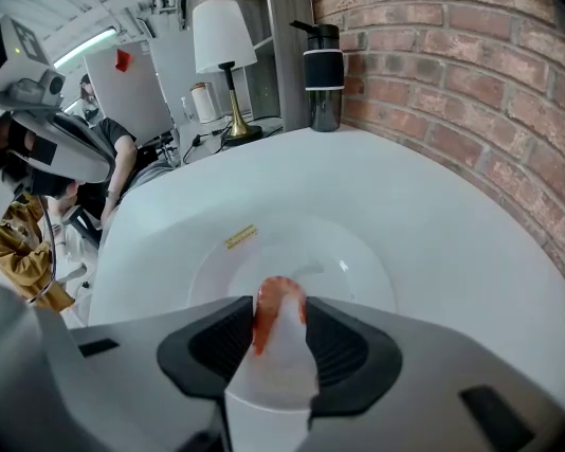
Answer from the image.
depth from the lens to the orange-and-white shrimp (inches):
4.5
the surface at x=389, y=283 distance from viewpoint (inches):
4.2
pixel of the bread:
no bread in view
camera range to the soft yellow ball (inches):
not in the image
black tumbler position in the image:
x=323, y=73
